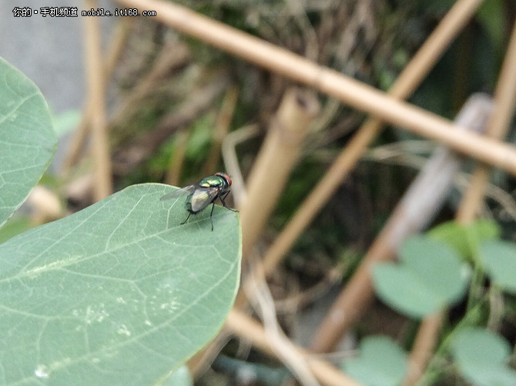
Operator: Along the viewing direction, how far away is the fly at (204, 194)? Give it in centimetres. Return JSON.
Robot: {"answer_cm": 9.3}
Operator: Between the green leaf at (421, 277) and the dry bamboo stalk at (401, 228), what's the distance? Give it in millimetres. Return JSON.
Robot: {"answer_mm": 17}
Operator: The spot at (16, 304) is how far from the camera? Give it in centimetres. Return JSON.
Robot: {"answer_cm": 6.8}
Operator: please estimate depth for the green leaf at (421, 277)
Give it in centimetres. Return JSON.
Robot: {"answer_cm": 13.3}
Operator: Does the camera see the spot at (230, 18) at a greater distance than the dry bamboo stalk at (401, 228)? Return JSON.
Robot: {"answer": true}
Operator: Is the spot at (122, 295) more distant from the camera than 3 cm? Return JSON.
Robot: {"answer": true}
